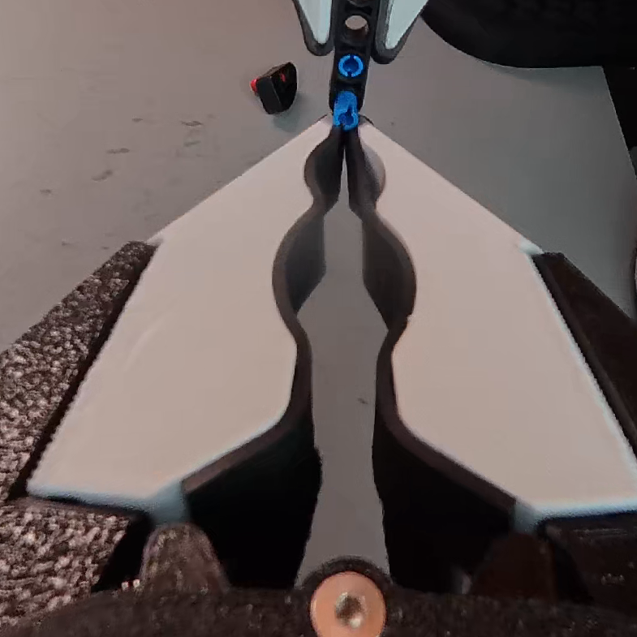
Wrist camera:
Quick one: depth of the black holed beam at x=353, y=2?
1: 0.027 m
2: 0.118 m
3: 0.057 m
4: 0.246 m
2

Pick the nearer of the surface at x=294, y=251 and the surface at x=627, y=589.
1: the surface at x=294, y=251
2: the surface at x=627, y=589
2

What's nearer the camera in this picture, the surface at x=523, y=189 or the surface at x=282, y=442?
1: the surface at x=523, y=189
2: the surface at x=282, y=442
2

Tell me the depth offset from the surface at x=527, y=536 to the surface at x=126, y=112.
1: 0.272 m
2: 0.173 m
2

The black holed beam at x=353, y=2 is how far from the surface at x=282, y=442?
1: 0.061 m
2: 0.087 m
2

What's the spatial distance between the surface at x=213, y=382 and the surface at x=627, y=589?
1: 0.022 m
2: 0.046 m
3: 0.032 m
2

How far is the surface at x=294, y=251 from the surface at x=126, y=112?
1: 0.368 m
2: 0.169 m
2

